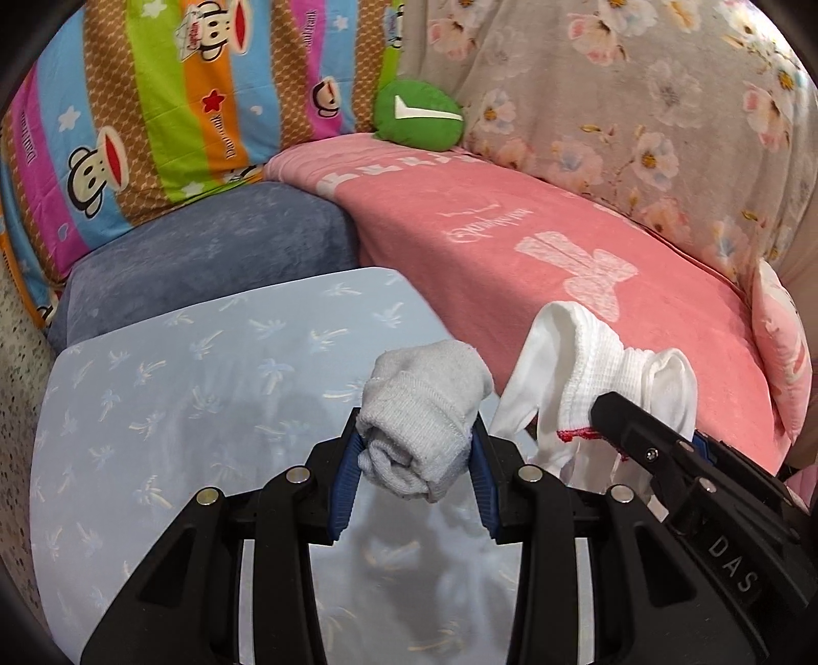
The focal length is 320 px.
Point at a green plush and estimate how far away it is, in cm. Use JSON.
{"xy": [430, 118], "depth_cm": 95.2}
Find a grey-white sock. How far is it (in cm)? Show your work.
Location: (424, 396)
Edges: (362, 396), (470, 432)
Size in the image = sqrt((470 - 362)**2 + (432 - 396)**2) = 114 px
True size ~ 3.6 cm
Depth = focal length * true size / size in the image = 320 * 3.6 / 114 = 10.1 cm
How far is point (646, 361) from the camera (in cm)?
11.0
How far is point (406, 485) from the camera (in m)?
0.092
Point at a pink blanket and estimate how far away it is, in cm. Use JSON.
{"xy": [492, 243], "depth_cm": 50.5}
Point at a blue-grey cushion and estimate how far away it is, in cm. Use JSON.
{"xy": [251, 236], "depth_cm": 56.8}
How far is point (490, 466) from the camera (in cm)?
7.8
